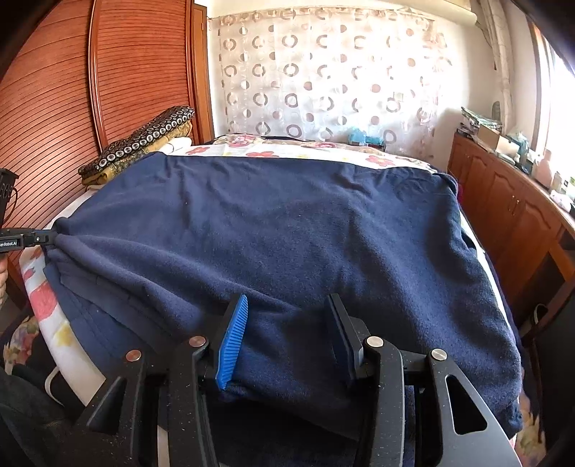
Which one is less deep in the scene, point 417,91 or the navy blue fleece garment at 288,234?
The navy blue fleece garment at 288,234 is closer to the camera.
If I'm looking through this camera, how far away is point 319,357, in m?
It's 0.107 m away.
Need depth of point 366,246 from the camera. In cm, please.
15.9 cm.
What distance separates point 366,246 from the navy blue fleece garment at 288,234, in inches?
They're about 2.4 in apart.
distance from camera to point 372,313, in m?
Estimated at 0.121 m.
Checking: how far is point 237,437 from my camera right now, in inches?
It's 3.2 in away.
